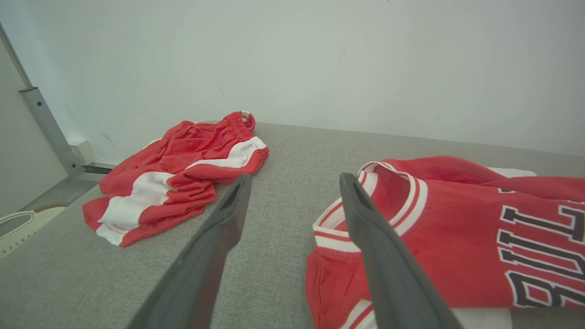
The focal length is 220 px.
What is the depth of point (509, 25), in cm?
44.5
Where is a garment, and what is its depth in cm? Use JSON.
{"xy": [157, 186], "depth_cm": 23.7}
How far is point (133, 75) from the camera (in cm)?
64.1
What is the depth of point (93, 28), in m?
0.59
